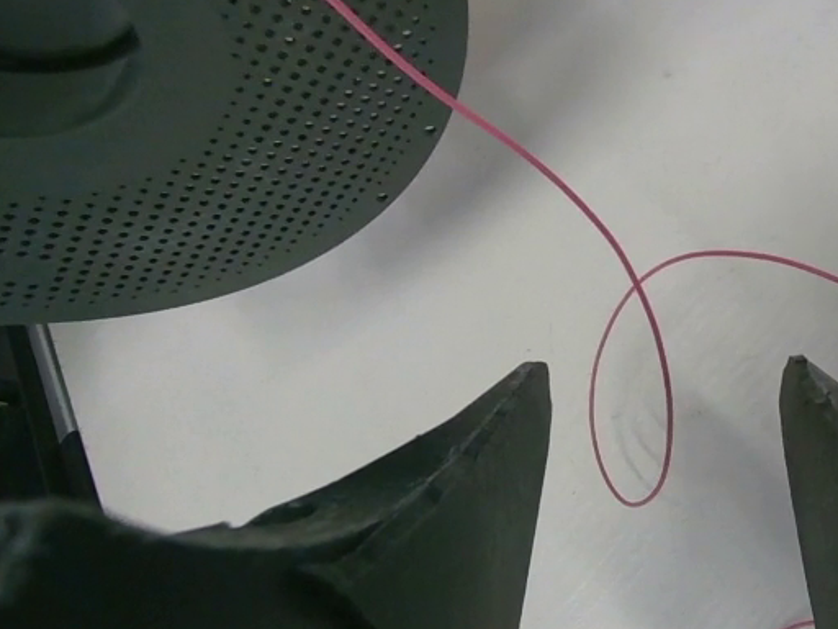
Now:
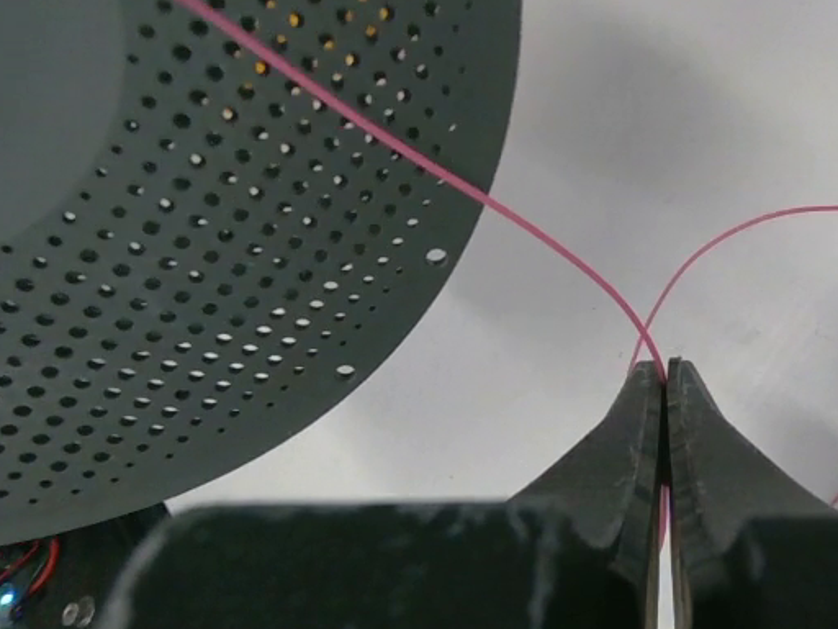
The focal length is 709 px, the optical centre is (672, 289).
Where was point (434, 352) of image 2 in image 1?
[362, 369]
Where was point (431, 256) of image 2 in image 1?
moved
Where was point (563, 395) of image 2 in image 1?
hidden
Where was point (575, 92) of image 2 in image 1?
[544, 89]
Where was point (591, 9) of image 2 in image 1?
out of view
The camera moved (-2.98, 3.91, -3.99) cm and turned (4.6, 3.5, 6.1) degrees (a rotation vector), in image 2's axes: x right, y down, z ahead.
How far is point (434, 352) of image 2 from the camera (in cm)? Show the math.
Match in image 1: (362, 369)
Lens distortion: small
With the camera's turn undone = (362, 369) rotated by (-4.6, -3.5, -6.1) degrees = (318, 467)
Shift in x = 318 − 434 = -116 px
Pixels from centre = 318 − 672 = -354 px
Depth = (focal length × move right − pixels from centre × move ahead) / shift = (709 × (-2.98) − (-354) × (-3.99)) / (-116) = (-2112.82 − 1412.46) / (-116) = -3525.28 / (-116) = 30.4 cm
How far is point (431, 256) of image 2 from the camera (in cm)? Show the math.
Match in image 1: it moved, so can't triangulate
Depth by eye ≈ 13.6 cm
